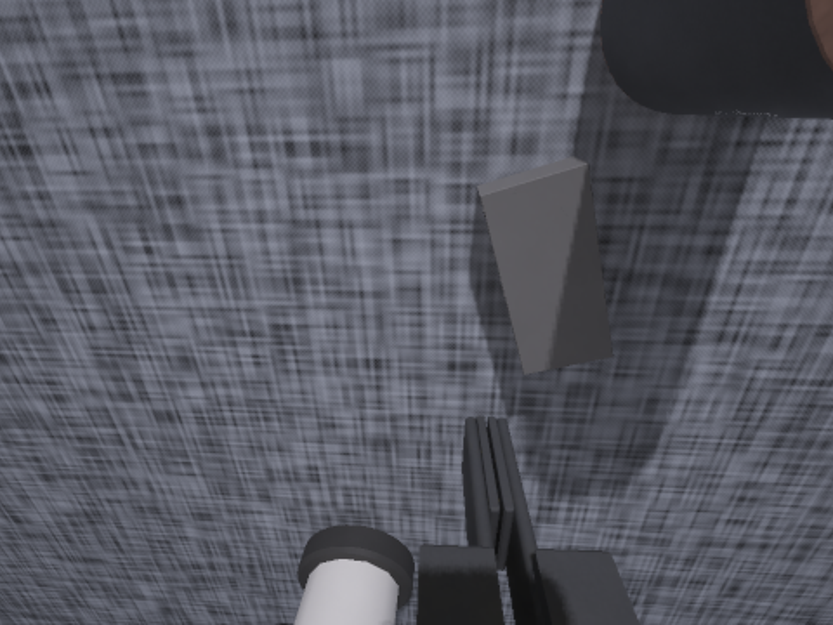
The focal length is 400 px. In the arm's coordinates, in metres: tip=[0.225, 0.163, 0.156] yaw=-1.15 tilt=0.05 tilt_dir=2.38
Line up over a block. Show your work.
Block: pixel (549, 264)
Spot straight below the gripper: (470, 288)
Error right in the picture ~ 0.032 m
Error up in the picture ~ 0.022 m
Picture right, in the arm's axes = (cos(yaw), sin(yaw)) = (cos(-1.15), sin(-1.15)) = (0.408, -0.913)
Picture up, in the arm's axes = (-sin(yaw), cos(yaw)) = (0.913, 0.408)
Move = error right * picture right + error up * picture up = 0.032 * (0.408, -0.913) + 0.022 * (0.913, 0.408) = (0.033, -0.020) m
Target = tip + move = (0.225, 0.163) + (0.033, -0.020) = (0.258, 0.143) m
Length of the move = sqrt(0.033**2 + (-0.020)**2) = 0.039 m
Already lined up (within 0.02 m)? 0.039 >= 0.02, so no
